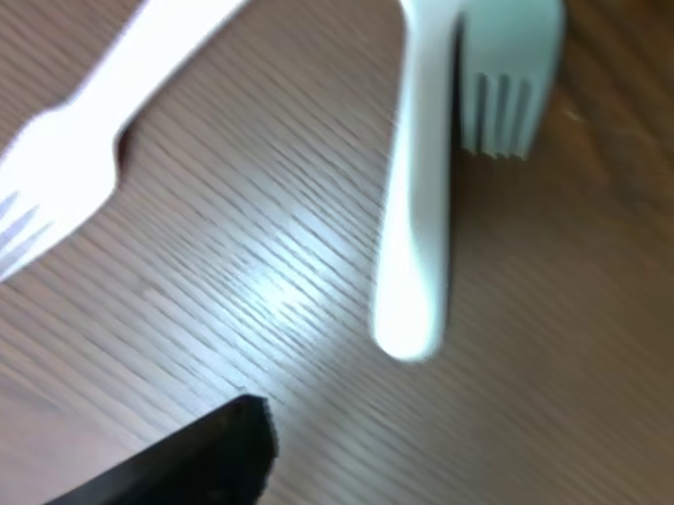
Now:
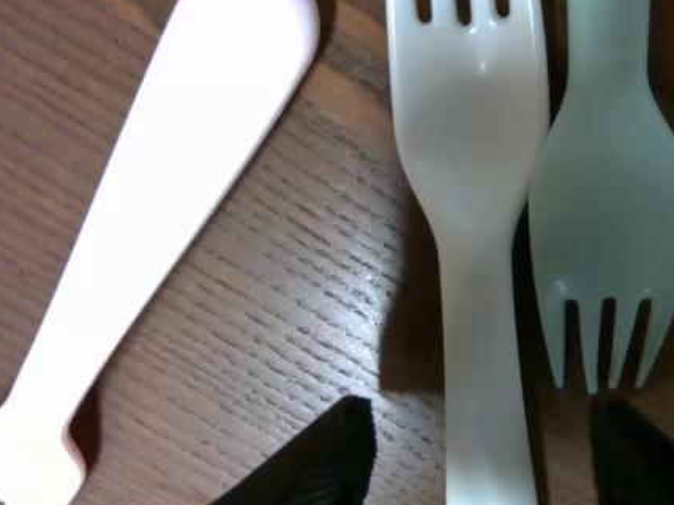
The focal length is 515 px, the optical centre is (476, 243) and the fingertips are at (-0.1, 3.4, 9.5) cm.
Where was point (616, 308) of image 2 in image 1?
[509, 83]
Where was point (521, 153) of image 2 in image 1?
out of view
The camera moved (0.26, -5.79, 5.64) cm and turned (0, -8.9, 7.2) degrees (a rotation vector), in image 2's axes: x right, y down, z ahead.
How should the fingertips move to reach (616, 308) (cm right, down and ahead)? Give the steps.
Same point in image 1: (509, 83)
Lens distortion: small
Without the rotation = (509, 83) rotated by (0, 8.9, -7.2) degrees = (570, 72)
Parallax in y = 72 - 308 = -236 px
Pixels from centre = 72 - 243 = -171 px
Depth = (focal length * move down - pixels from centre * move ahead) / parallax = (515 * (-5.79) - (-171) * 5.64) / (-236) = (-2981.85 - (-964.44)) / (-236) = -2017.41 / (-236) = 8.5 cm
Right of the camera = (x - centre x) * depth / focal length = (616 - 476) * 8.5 / 515 = 2.3 cm
Down from the camera = (y - centre y) * depth / focal length = (308 - 243) * 8.5 / 515 = 1.1 cm
Offset = (right, down, depth) - fingertips = (2.3, 1.1, 8.5) - (-0.1, 3.4, 9.5) = (2.4, -2.3, -1.0) cm
Would the fingertips close on that exact spot? no
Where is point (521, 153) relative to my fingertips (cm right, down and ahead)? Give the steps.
Same point in image 1: out of view, so can't triangulate
Estimated depth ≈ 8.5 cm
Right of the camera = (x - centre x) * depth / focal length = (521 - 476) * 8.5 / 515 = 0.7 cm
Down from the camera = (y - centre y) * depth / focal length = (153 - 243) * 8.5 / 515 = -1.5 cm
Offset = (right, down, depth) - fingertips = (0.7, -1.5, 8.5) - (-0.1, 3.4, 9.5) = (0.8, -4.9, -1.0) cm
Would the fingertips close on that exact spot? no
